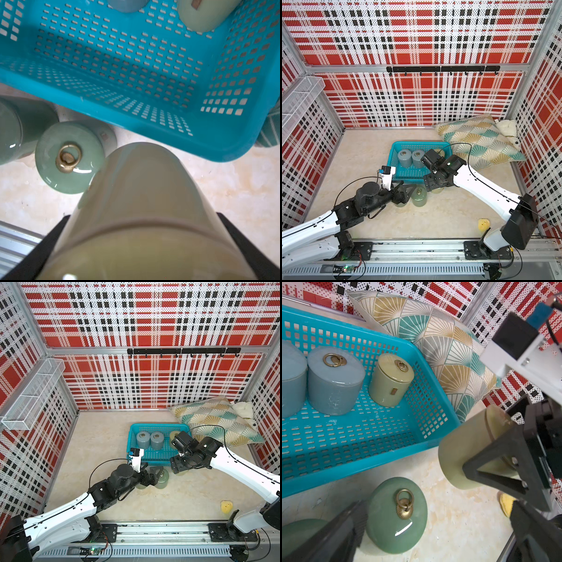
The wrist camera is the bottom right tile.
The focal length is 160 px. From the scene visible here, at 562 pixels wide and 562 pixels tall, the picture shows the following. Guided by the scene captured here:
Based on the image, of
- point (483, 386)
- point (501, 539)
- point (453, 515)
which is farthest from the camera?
point (483, 386)

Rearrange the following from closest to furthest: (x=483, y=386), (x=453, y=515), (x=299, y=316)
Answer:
(x=299, y=316), (x=453, y=515), (x=483, y=386)

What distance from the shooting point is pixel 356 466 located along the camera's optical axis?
0.185m

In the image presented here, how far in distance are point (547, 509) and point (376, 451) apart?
0.902ft

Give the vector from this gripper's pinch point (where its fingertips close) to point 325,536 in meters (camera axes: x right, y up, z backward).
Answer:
(-0.052, 0.003, 0.022)

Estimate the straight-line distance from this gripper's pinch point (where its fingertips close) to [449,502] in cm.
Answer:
27.3

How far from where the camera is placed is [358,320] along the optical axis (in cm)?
55.0

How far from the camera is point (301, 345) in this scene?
29.2 cm

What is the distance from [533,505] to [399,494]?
0.146m

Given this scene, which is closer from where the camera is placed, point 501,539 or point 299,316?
point 299,316

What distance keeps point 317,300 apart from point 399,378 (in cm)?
40.2

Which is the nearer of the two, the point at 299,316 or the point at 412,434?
the point at 299,316

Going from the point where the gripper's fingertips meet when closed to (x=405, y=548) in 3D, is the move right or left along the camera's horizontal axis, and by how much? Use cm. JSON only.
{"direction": "left", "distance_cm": 2.8}

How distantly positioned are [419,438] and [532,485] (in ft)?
0.927

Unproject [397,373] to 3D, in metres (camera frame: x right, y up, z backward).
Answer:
(-0.048, 0.094, -0.329)

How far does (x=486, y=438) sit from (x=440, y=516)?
0.225m

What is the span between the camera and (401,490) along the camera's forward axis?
20.7cm

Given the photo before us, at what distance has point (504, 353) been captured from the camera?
0.133m

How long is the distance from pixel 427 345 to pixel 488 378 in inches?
8.88

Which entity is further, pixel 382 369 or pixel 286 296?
pixel 286 296

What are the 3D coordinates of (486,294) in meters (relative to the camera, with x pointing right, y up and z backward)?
(0.285, 0.527, -0.662)

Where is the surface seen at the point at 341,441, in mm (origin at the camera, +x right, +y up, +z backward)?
(-141, -31, -297)

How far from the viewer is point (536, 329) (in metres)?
0.124

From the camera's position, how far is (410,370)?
35.4 centimetres

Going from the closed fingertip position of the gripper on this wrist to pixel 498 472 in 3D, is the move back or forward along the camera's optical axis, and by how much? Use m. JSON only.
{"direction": "forward", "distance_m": 0.054}

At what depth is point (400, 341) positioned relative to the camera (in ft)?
1.228

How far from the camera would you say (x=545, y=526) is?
0.066m
